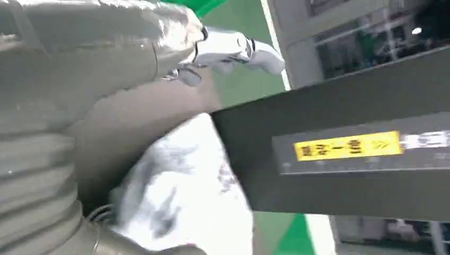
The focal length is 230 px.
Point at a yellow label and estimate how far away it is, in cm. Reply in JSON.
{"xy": [379, 143], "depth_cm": 20.7}
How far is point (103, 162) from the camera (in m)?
0.199
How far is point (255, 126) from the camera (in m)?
0.276
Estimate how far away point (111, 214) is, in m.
0.194
